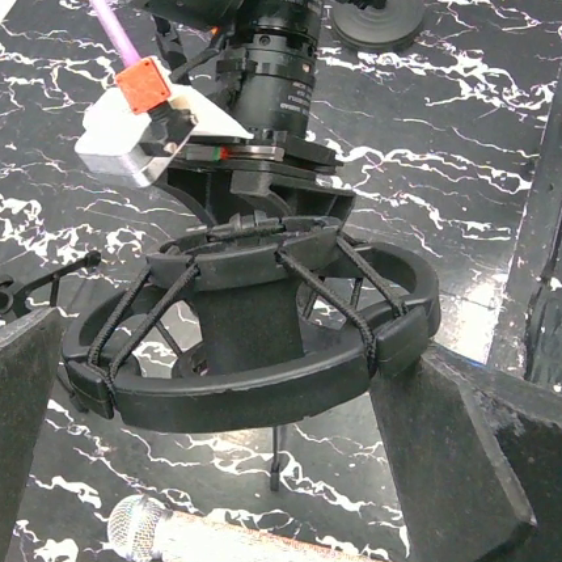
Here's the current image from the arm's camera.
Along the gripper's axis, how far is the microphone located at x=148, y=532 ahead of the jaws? 1.2 centimeters
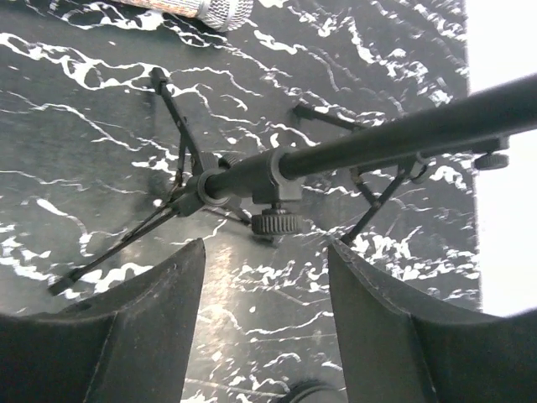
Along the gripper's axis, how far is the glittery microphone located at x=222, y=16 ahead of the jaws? 22.1 centimeters
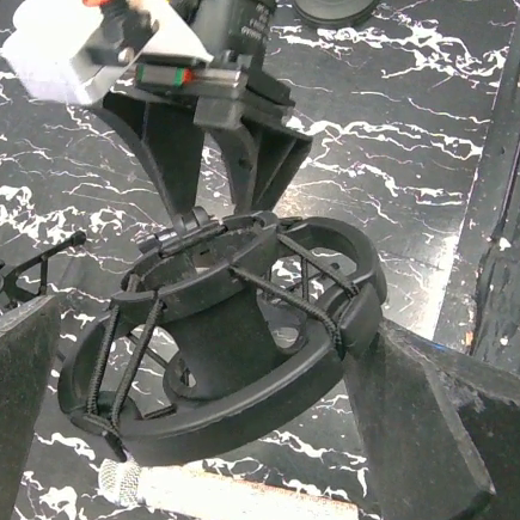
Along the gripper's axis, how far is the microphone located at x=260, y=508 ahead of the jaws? 0.6 centimeters
